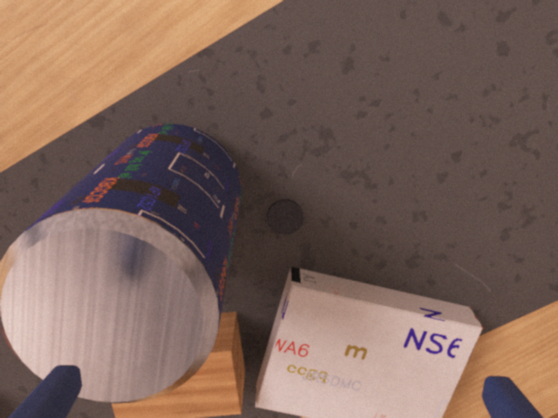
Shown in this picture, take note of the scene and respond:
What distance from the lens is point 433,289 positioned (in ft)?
0.956

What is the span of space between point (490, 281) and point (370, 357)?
0.252 feet

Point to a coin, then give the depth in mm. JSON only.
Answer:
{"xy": [285, 217], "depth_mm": 274}

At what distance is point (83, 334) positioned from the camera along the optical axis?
0.158 metres

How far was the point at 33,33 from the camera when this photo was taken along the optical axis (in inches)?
9.64

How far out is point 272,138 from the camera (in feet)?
0.858

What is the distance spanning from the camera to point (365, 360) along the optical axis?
0.923 ft

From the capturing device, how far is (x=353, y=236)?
0.280 m

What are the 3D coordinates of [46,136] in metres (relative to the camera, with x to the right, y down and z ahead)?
(-0.112, -0.035, 0.262)

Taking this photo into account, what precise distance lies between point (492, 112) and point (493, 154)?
0.82 inches

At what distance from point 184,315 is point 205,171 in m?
0.071

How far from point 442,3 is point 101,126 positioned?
0.548 feet

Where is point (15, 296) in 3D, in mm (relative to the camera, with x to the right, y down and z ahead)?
(-75, 25, 153)

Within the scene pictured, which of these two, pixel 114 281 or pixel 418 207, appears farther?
pixel 418 207

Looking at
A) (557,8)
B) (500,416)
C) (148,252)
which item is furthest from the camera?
(557,8)

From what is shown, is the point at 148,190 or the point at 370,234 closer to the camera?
the point at 148,190

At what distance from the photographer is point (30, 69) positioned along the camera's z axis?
251 mm

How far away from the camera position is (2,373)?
1.014 ft

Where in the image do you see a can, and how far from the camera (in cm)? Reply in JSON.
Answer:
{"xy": [127, 268], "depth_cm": 15.0}

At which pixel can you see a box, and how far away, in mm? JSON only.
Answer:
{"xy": [363, 351], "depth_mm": 279}
